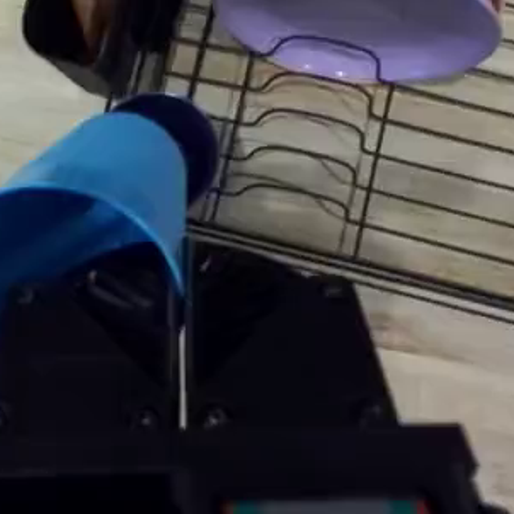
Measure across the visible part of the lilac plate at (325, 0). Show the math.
Actual size ≈ 17.1 cm
Edges: (217, 11), (494, 11)
Size in the image = 494 − 217 = 277 px
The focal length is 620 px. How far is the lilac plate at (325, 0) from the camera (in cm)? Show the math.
Depth = focal length × actual size / size in the image = 620 × 17.1 / 277 = 38.3 cm
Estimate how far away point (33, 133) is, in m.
0.497
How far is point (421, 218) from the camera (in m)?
0.482
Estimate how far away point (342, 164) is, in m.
0.487
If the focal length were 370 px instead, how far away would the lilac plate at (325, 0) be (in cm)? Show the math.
Depth = focal length × actual size / size in the image = 370 × 17.1 / 277 = 22.8 cm
